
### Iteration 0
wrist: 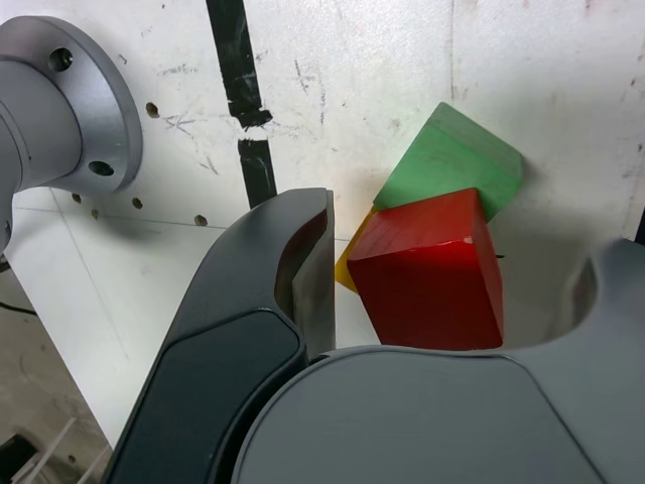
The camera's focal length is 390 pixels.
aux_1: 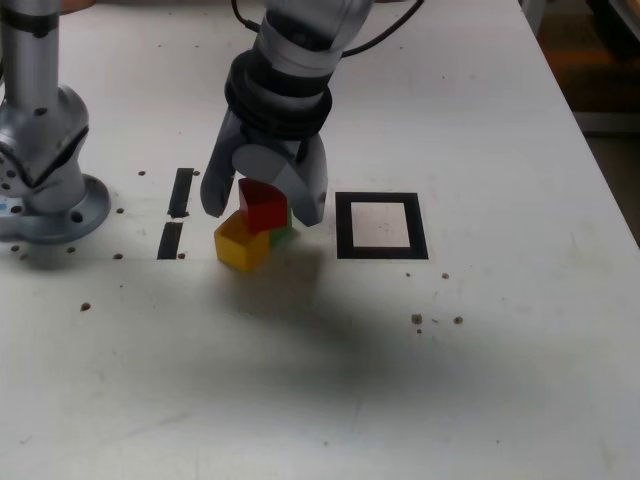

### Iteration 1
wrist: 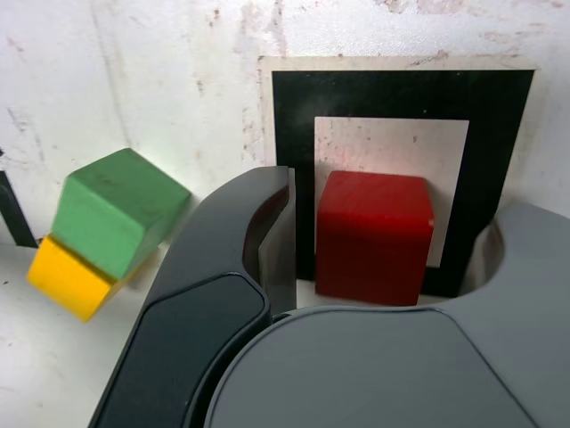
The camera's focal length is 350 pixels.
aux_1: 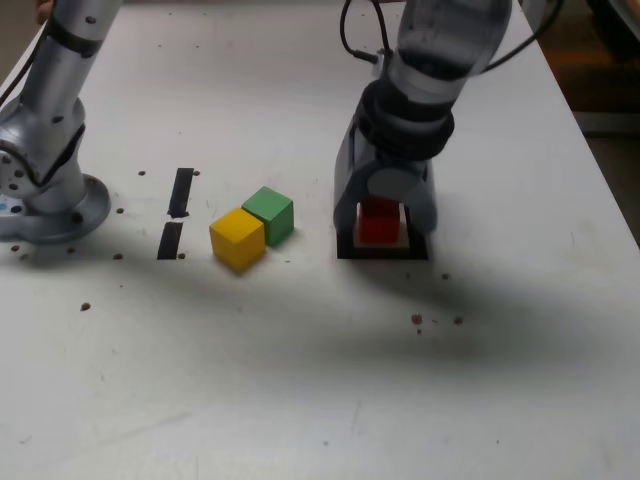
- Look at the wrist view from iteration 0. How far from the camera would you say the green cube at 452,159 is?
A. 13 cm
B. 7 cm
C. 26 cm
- A
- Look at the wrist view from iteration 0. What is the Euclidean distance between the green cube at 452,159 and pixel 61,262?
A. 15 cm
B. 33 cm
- B
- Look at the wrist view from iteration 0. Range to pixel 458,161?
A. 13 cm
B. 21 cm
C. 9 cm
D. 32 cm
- A
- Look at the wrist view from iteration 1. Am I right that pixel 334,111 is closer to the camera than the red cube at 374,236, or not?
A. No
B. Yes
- A
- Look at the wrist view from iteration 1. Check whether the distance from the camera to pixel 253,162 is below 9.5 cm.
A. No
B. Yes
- A
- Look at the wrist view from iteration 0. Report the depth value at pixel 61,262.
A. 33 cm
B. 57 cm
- A
